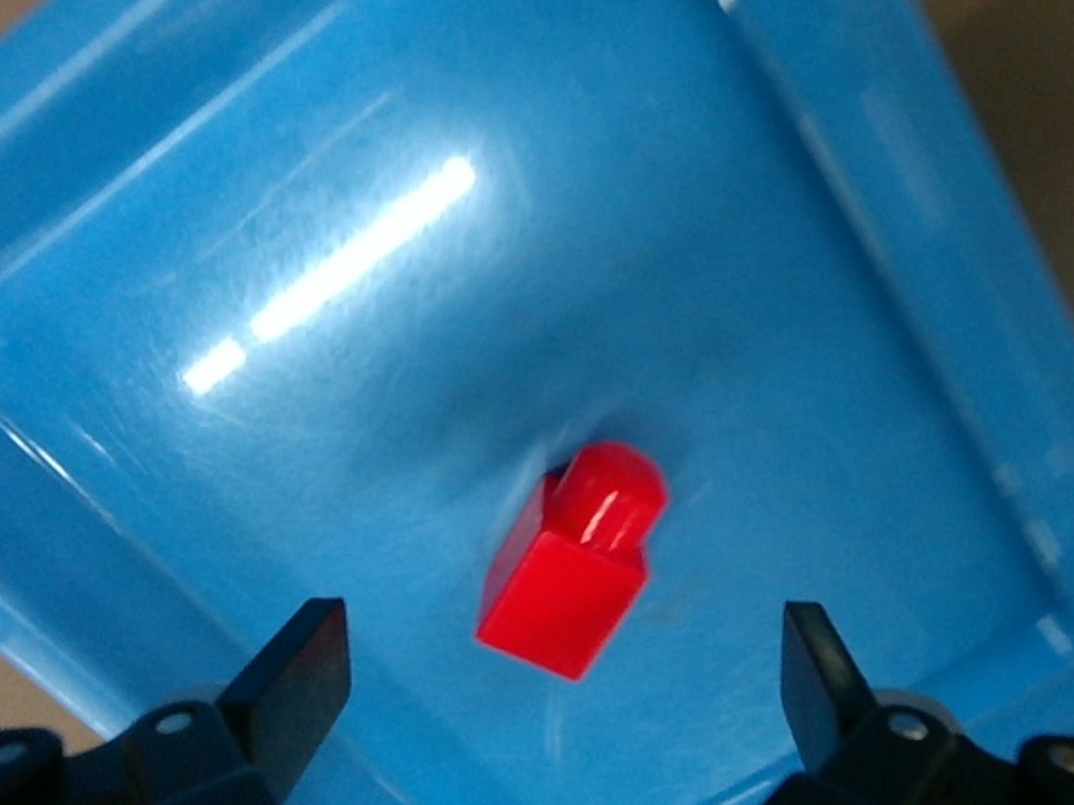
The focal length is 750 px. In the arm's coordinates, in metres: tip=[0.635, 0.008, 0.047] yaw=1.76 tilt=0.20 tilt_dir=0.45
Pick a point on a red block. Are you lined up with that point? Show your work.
Red block: at (567, 560)
Spot straight below the gripper: (565, 596)
Gap right in the picture ≈ 0.001 m
Gap up in the picture ≈ 0.010 m
Picture right, in the arm's axes = (cos(yaw), sin(yaw)) = (cos(1.76), sin(1.76)) = (-0.188, 0.982)
Picture up, in the arm's axes = (-sin(yaw), cos(yaw)) = (-0.982, -0.188)
Move = gap right * picture right + gap up * picture up = 0.001 * (-0.188, 0.982) + 0.010 * (-0.982, -0.188) = (-0.010, -0.001) m
Goal = tip + move = (0.635, 0.008) + (-0.010, -0.001) = (0.625, 0.007) m
Distance to move = sqrt((-0.010)^2 + (-0.001)^2) = 0.010 m
Lined up (within 0.02 m)? 0.010 < 0.02, so yes
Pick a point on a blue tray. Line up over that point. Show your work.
Blue tray: at (375, 185)
Spot straight below the gripper: (565, 596)
Gap right in the picture ≈ -0.042 m
Gap up in the picture ≈ 0.099 m
Picture right, in the arm's axes = (cos(yaw), sin(yaw)) = (cos(1.76), sin(1.76)) = (-0.188, 0.982)
Picture up, in the arm's axes = (-sin(yaw), cos(yaw)) = (-0.982, -0.188)
Move = gap right * picture right + gap up * picture up = -0.042 * (-0.188, 0.982) + 0.099 * (-0.982, -0.188) = (-0.089, -0.060) m
Goal = tip + move = (0.635, 0.008) + (-0.089, -0.060) = (0.546, -0.052) m
Distance to move = sqrt((-0.089)^2 + (-0.060)^2) = 0.107 m
Lined up to begin with (within 0.02 m)? 0.107 >= 0.02, so no
